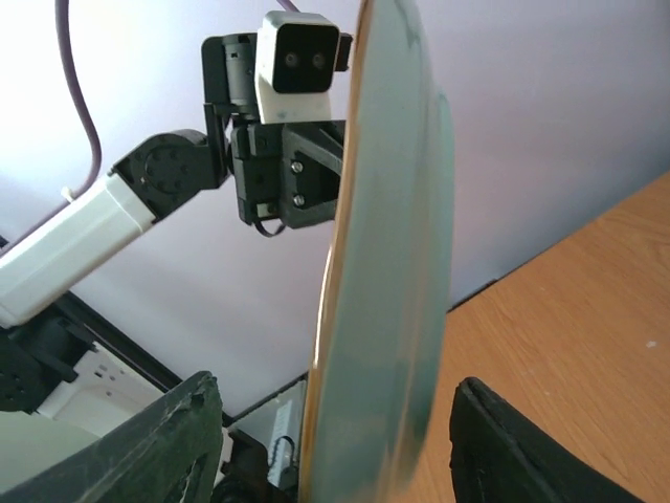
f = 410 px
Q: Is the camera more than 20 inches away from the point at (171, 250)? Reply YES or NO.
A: YES
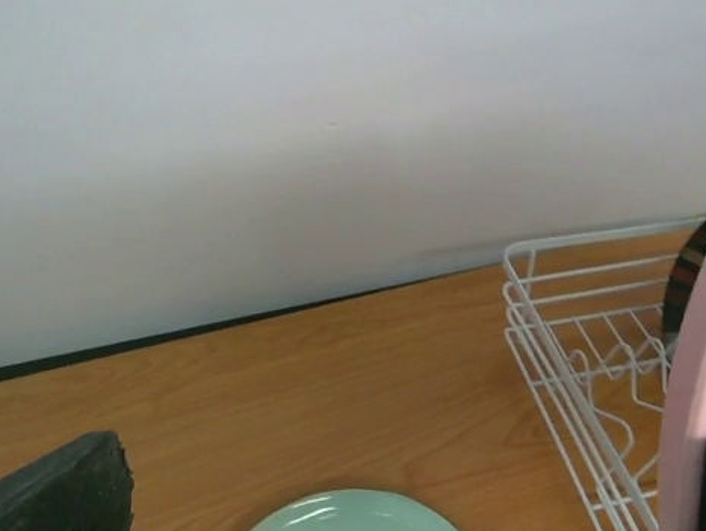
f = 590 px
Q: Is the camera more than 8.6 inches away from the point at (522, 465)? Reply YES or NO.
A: YES
